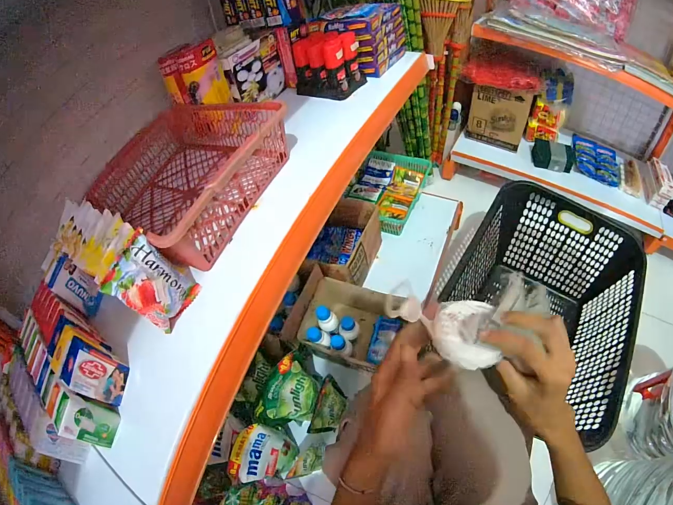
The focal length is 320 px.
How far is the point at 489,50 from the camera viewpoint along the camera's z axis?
3.126 feet

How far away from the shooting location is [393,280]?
0.82 metres

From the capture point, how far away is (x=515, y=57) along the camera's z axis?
0.89 meters

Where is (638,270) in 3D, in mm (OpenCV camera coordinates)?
(717, 51, 512)

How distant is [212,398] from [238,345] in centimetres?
6.0

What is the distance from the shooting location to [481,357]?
10.27 inches

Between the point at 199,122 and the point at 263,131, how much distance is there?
20.2 cm

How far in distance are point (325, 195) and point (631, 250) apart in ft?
2.49

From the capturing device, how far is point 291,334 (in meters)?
0.64

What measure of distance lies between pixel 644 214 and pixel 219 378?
53.67 inches

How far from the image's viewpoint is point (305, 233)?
36.1cm

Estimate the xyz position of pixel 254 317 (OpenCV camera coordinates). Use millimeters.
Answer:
(-85, 65, 313)

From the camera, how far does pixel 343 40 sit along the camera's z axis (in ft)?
1.49

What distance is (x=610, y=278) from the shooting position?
25.10 inches

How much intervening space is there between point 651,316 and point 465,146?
977 mm

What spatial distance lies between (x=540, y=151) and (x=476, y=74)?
37.6 cm

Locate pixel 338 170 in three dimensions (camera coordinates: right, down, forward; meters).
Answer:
(0.001, -0.102, 0.394)

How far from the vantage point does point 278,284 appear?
33.8cm
